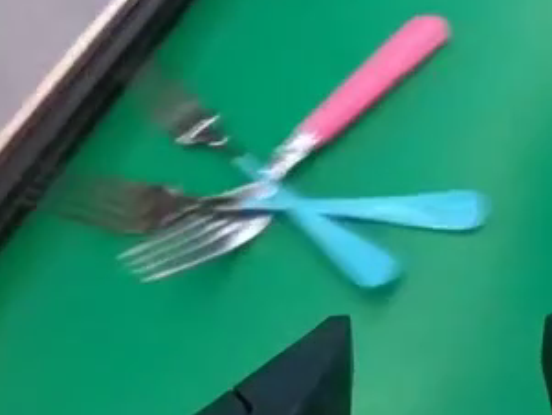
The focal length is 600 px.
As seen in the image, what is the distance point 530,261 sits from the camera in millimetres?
238

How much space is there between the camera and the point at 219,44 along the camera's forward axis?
33.3 centimetres

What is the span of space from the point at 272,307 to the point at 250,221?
0.139 ft

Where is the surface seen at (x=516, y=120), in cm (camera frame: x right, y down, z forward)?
(11.4, -4.2, 27.0)

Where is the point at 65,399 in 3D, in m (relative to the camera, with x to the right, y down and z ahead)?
(-0.085, 0.080, 0.263)

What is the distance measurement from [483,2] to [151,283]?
0.720 ft

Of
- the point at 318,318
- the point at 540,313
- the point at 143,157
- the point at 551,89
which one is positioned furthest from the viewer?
the point at 143,157

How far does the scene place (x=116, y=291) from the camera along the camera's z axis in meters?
0.280

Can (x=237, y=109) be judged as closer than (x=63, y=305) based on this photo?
No

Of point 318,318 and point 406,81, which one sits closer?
point 318,318

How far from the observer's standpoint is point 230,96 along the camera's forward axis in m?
0.316

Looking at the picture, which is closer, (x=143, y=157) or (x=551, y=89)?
(x=551, y=89)

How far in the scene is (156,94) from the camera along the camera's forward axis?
1.053 feet

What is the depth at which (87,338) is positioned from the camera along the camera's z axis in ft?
0.897

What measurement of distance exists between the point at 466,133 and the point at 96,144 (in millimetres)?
181

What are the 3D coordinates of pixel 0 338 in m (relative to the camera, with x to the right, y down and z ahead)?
(-0.117, 0.058, 0.283)

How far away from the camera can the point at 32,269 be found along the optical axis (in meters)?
0.295

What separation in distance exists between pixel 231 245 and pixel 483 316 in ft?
0.378

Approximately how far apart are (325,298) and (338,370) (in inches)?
6.64

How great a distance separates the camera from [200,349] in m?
0.258

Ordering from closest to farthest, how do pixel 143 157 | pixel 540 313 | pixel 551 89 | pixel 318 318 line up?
pixel 540 313 → pixel 318 318 → pixel 551 89 → pixel 143 157

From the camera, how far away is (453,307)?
0.238 meters

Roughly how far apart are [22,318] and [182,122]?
11.5 centimetres
